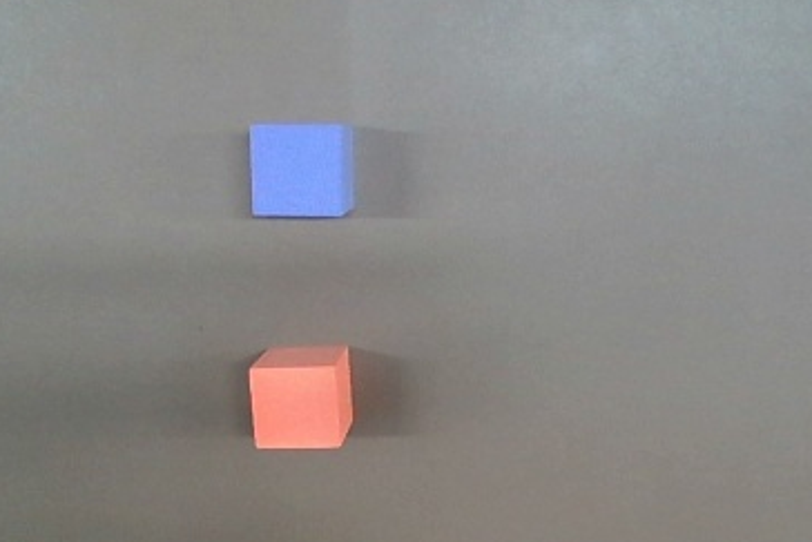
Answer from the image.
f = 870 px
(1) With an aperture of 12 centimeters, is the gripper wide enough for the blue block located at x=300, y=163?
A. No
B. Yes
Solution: B. Yes
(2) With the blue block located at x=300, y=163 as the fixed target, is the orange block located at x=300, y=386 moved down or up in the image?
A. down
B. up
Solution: B. up
